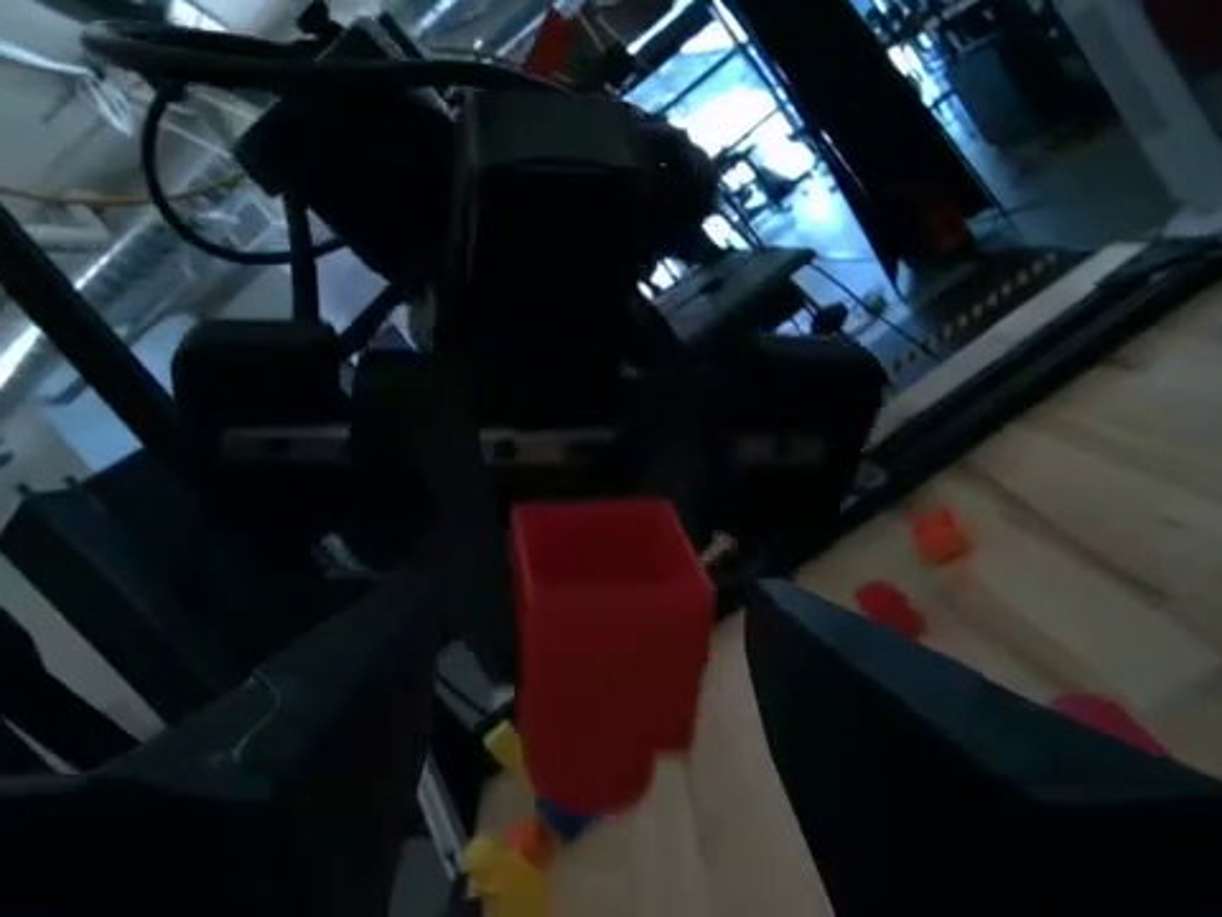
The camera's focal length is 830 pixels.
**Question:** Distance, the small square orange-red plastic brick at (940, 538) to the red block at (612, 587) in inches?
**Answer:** ~19.8in

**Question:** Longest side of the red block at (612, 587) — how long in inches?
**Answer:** ~2.1in

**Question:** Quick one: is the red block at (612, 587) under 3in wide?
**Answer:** yes

